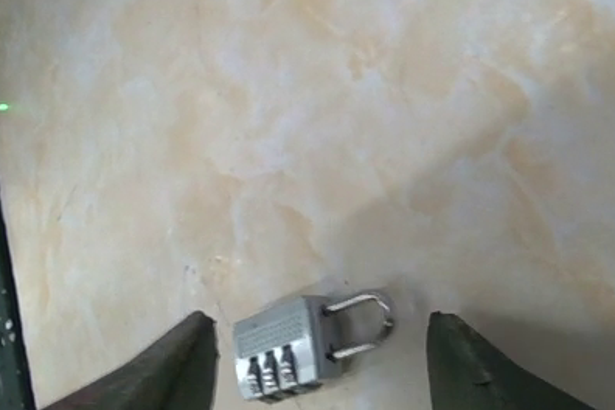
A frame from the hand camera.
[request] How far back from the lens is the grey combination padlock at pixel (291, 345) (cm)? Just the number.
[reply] 17.4
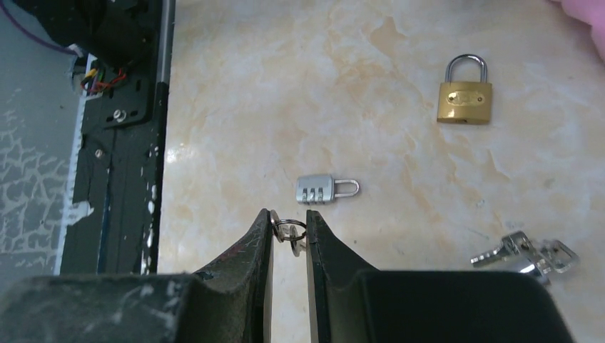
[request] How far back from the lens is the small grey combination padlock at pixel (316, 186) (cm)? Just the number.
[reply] 25.8
